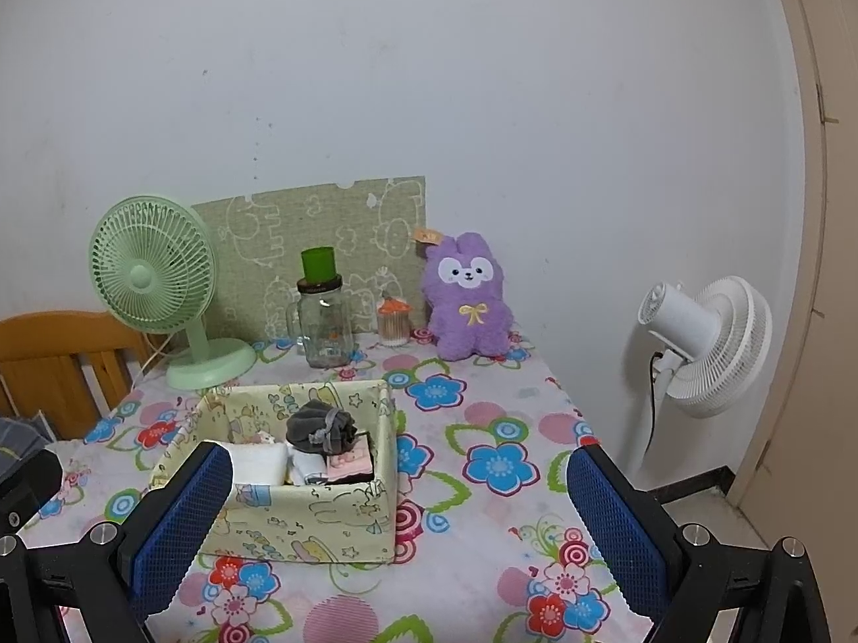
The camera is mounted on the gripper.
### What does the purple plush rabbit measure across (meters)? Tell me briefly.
The purple plush rabbit measures 0.127 meters across.

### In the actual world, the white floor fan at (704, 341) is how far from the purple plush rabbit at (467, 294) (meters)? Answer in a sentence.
Measured in 3D, the distance from the white floor fan to the purple plush rabbit is 0.460 meters.

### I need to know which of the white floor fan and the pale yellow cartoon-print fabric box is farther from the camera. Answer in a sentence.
Looking at the white floor fan and the pale yellow cartoon-print fabric box, the one further back is the white floor fan.

